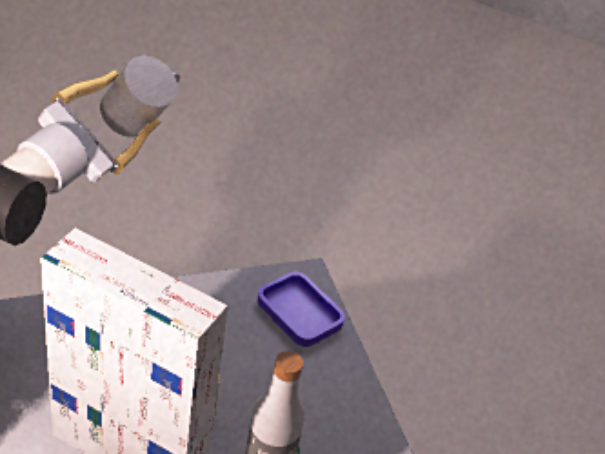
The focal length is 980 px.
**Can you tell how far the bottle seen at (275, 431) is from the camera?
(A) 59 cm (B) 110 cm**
(B)

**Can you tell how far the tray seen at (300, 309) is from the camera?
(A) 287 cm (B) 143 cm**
(B)

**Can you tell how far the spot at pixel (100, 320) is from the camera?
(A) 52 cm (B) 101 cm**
(B)

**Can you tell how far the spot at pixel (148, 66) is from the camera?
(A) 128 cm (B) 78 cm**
(A)

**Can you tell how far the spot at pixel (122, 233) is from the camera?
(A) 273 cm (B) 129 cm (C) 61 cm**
(A)

